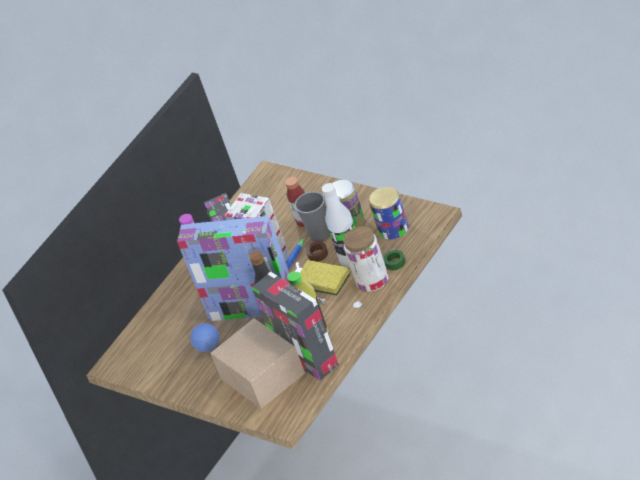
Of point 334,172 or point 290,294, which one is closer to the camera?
point 290,294

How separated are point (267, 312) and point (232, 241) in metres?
0.184

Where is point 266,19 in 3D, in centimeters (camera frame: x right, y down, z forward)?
(-17.9, -73.7, 709.5)

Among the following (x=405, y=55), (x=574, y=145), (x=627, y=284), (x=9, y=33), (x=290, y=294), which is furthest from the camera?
(x=9, y=33)

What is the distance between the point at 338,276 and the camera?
4.936m

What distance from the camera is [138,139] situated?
5125 millimetres

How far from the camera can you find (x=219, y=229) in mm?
4789

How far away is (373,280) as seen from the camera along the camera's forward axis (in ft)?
16.001

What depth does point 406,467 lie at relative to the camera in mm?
5524

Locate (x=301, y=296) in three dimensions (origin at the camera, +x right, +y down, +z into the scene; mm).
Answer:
(-40, 124, 4639)

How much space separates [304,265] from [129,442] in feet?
2.386

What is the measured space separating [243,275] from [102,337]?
50.1 centimetres

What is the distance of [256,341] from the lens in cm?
475.2

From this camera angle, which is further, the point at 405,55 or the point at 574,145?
the point at 405,55

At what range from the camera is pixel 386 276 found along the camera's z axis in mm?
4904

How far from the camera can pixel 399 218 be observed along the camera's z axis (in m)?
4.980

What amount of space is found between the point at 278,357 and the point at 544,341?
1240 mm

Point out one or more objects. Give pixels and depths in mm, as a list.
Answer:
- cup (313, 215): 5002 mm
- box (229, 263): 4826 mm
